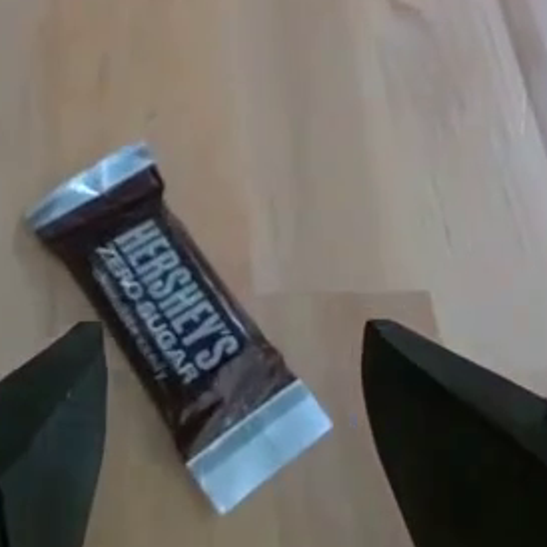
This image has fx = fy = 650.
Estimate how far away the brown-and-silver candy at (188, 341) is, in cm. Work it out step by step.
True span ~ 7.7 cm
Endpoints: (76, 174), (277, 472)
Apparent span = sqrt((277 - 76)**2 + (472 - 174)**2) = 359 px
Depth = focal length * true span / apparent span = 650 * 7.7 / 359 = 13.9 cm
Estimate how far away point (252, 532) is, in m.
0.130
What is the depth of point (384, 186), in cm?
16.6
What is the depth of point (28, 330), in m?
0.138
